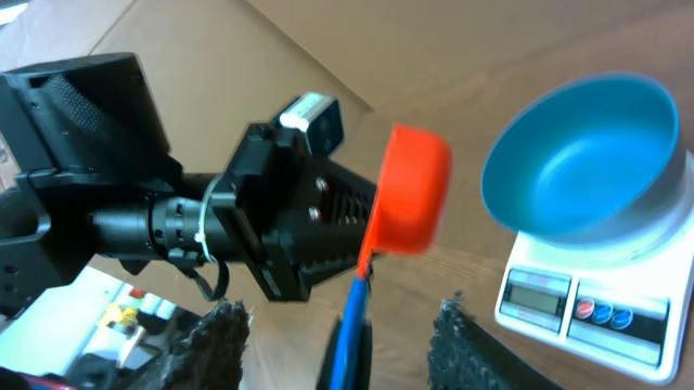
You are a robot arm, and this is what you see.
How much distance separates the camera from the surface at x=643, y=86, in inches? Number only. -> 11.2
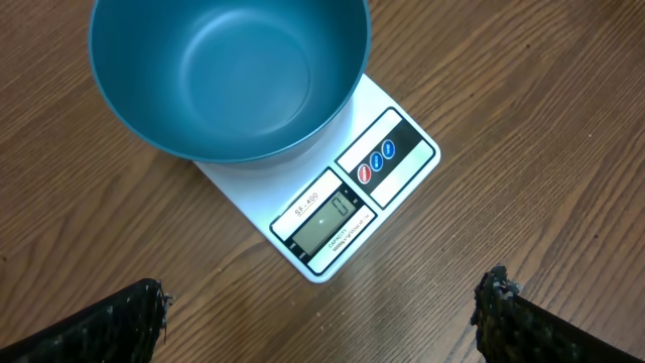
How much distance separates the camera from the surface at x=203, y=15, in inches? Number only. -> 10.0
